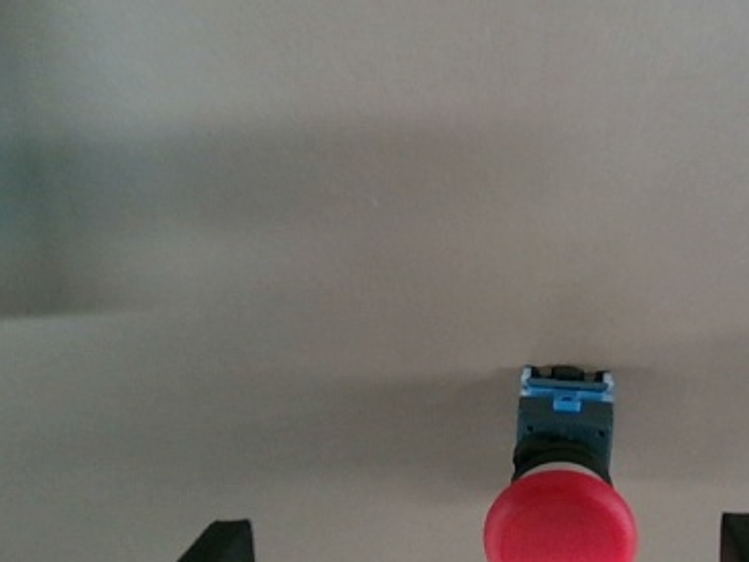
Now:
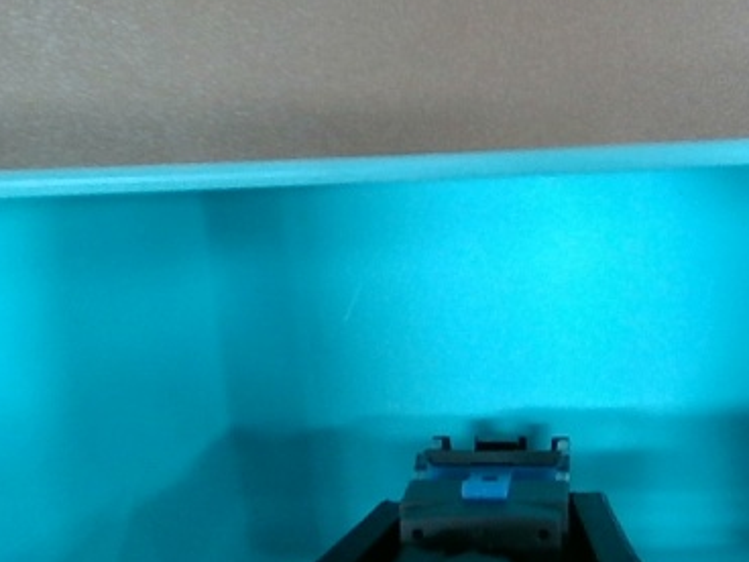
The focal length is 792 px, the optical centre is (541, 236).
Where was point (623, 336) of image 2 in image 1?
out of view
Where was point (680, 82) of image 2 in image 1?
out of view
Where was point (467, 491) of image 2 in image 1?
moved
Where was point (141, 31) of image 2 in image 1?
out of view
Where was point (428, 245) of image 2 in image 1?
out of view
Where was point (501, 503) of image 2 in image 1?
moved
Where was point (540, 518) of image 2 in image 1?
moved
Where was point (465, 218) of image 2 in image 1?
out of view
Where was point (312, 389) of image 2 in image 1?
out of view
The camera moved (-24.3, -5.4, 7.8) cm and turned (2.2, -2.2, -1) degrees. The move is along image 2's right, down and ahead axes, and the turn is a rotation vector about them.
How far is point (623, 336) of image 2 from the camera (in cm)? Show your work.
Same point in image 1: out of view, so can't triangulate
Depth by eye ≈ 17.3 cm
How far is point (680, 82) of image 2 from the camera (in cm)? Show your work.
Same point in image 1: out of view, so can't triangulate
Depth by eye ≈ 16.2 cm
